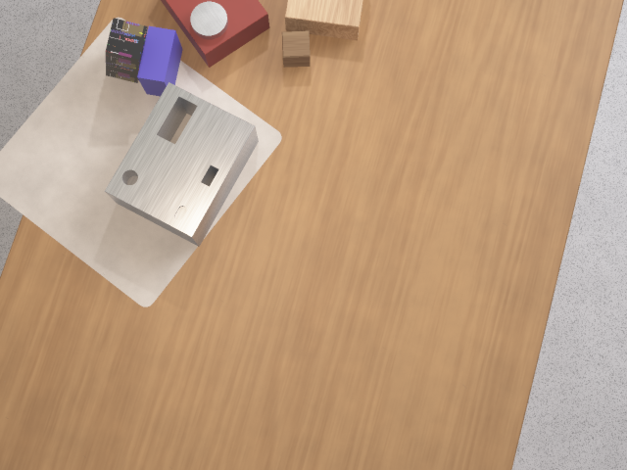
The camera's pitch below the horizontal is 79 degrees.
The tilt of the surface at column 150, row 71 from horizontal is 0 degrees.
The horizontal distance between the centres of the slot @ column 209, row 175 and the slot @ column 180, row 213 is 5.8 cm.
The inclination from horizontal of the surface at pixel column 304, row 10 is 0 degrees.
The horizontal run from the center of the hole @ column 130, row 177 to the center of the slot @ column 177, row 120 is 9.1 cm.
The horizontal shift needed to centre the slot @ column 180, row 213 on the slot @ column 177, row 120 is 11.7 cm.
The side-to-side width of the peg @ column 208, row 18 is 4.7 cm.
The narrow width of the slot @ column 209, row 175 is 1.2 cm.
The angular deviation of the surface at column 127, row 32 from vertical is 76 degrees.
